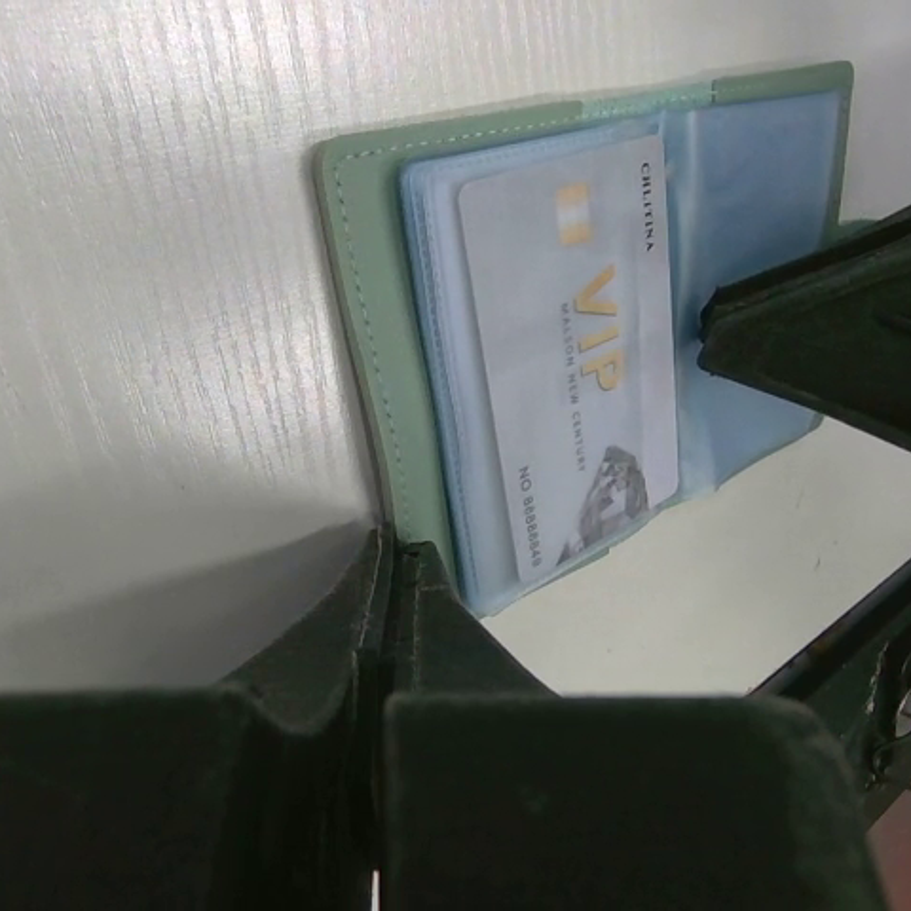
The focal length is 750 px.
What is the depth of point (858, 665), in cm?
32.4
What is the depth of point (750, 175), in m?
0.175
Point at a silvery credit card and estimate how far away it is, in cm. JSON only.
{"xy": [568, 232], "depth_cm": 14.5}
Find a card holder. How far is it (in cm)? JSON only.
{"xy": [710, 128], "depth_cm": 16.4}
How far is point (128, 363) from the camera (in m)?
0.114
